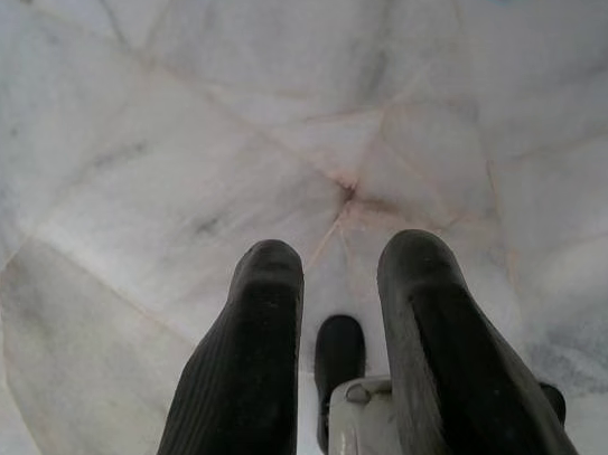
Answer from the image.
The depth of the spot at pixel [534, 285] is 66.1 cm.
The distance from the spot at pixel [590, 239] to the spot at pixel [297, 211] is 43.7 cm.
In camera coordinates, the spot at pixel [297, 211] has a depth of 67.1 cm.
